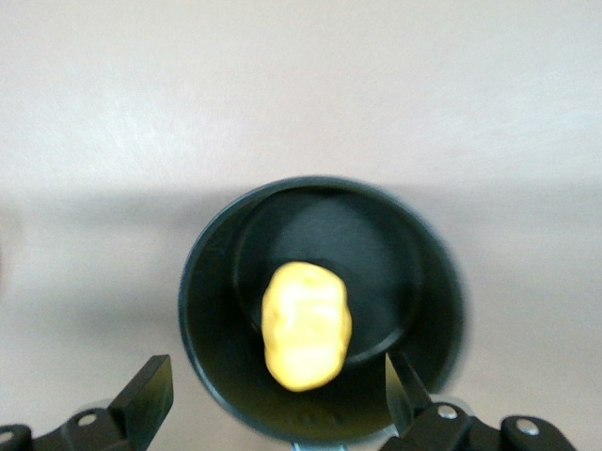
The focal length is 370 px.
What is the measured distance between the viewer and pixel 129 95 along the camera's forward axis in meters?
0.288

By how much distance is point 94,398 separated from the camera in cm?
34.5

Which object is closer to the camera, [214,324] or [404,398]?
[404,398]

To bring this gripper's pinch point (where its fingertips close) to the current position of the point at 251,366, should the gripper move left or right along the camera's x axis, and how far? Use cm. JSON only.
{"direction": "left", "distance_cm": 2.7}

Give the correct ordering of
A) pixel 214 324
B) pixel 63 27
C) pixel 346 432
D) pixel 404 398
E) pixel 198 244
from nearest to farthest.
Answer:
pixel 404 398 → pixel 198 244 → pixel 346 432 → pixel 214 324 → pixel 63 27

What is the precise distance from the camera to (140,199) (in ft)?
0.991

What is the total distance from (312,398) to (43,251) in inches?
10.53

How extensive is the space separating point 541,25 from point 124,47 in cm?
30.5

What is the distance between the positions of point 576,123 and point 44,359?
490 millimetres

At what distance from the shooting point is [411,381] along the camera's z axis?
12.3 cm

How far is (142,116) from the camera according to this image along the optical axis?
29.0cm

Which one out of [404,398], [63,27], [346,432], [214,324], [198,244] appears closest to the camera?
[404,398]

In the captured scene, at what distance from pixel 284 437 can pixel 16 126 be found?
0.326 meters

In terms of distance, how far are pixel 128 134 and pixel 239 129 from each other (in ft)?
0.305

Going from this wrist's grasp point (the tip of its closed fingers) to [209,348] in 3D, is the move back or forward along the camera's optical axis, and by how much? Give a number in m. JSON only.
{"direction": "forward", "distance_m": 0.079}

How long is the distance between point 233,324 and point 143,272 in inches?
3.91

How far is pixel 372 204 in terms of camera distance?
0.886 ft

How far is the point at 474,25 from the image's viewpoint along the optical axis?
0.826 ft

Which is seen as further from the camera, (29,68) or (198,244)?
(29,68)

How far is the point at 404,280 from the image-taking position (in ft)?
0.920

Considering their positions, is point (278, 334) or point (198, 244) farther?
point (278, 334)

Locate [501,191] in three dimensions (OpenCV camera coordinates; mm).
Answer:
(147, -27, 268)

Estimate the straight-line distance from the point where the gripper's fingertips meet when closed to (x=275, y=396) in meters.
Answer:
0.106

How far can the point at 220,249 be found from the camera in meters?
0.264

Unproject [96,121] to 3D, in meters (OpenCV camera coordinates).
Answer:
(-0.169, -0.086, 0.295)

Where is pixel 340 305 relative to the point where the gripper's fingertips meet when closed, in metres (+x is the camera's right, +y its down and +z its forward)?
(0.035, -0.007, 0.079)

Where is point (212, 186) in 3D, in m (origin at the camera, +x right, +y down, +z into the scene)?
(-0.073, -0.033, 0.293)
